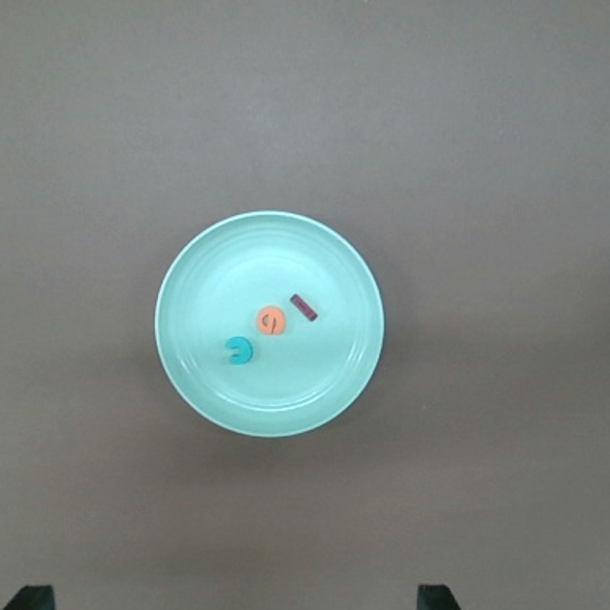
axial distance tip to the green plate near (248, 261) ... 0.384 metres.
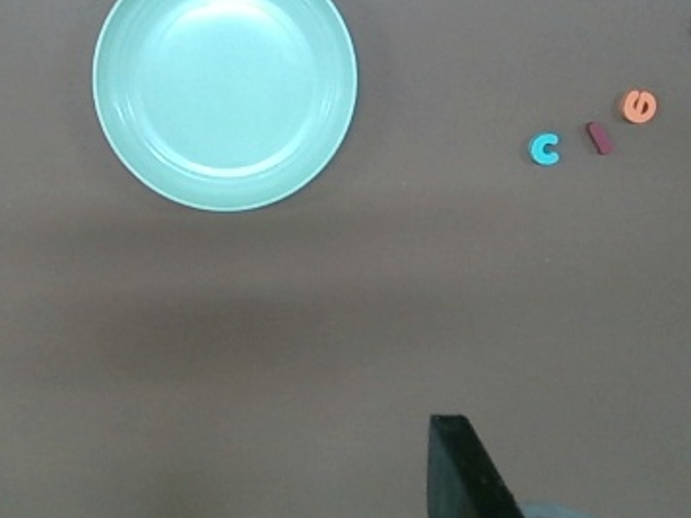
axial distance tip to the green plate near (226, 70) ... 0.426 metres.
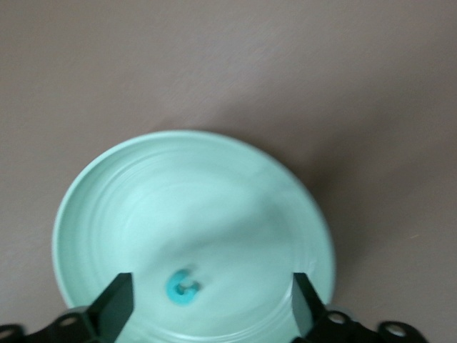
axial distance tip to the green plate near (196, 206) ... 0.039 metres.
